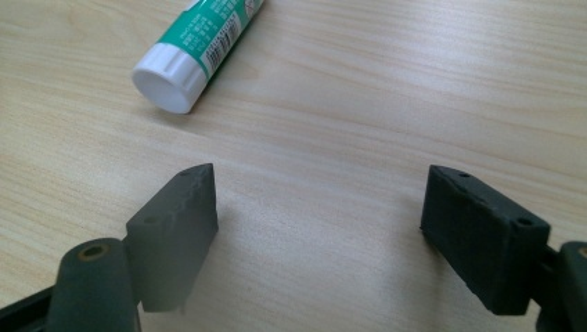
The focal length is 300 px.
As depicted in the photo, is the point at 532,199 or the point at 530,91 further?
the point at 530,91

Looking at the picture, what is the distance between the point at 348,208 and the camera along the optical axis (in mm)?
112

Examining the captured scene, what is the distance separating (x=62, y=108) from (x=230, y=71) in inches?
3.01

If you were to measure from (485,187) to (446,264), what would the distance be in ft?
0.126

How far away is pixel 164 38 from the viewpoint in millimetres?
123

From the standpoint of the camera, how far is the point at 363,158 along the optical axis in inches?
4.81

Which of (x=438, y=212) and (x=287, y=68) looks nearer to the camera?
(x=438, y=212)

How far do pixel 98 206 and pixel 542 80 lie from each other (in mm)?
203

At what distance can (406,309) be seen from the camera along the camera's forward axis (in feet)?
0.312

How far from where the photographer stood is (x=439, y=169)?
0.087 metres

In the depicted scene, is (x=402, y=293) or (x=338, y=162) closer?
(x=402, y=293)

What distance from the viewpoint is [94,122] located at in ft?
0.427

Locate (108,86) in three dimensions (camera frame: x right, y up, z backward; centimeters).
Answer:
(-8.7, 3.7, -14.0)

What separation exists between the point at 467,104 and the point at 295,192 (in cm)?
9.0

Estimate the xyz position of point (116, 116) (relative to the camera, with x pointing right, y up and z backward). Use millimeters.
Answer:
(-77, 21, -132)

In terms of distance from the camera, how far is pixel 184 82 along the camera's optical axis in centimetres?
11.9

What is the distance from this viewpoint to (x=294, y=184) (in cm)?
11.6

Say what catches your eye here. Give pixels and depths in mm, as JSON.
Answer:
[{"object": "glue stick", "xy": [201, 42], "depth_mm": 125}]
